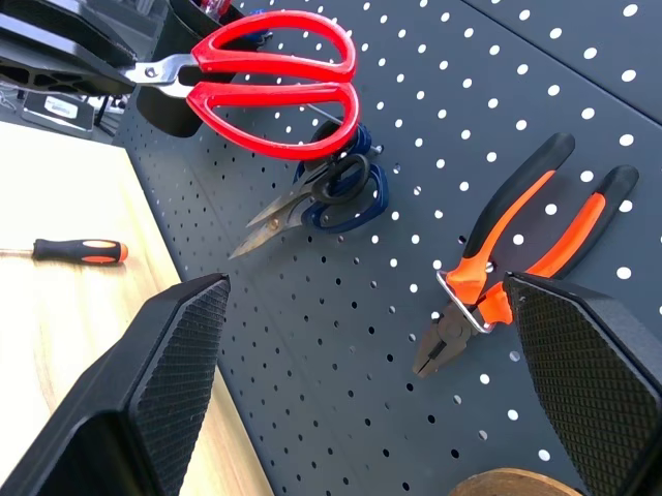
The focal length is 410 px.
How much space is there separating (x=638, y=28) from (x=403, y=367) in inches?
8.96

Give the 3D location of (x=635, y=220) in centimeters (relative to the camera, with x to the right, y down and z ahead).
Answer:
(14.9, -1.3, 19.4)

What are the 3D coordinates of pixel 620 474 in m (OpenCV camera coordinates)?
(0.047, 0.037, 0.065)

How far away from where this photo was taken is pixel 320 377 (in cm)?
33.1

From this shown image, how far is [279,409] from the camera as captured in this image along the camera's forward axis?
0.364 metres

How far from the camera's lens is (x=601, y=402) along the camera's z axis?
0.069 m

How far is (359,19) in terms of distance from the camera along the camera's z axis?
12.39 inches

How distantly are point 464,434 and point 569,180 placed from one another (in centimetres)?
15.9

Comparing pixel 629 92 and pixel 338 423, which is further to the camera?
pixel 338 423

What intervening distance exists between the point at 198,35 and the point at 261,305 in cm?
23.6

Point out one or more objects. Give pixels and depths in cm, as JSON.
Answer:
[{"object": "slim screwdriver", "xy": [78, 250], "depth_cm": 42.5}, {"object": "blue-handled scissors", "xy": [326, 195], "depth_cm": 28.4}]

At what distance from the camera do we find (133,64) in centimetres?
19.1

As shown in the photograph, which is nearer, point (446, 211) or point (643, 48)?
point (643, 48)

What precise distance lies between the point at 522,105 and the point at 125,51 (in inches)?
8.26

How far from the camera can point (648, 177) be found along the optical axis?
192mm

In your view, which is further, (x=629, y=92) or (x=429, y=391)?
(x=429, y=391)

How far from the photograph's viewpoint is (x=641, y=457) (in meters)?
0.062

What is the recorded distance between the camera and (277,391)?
36.7 cm
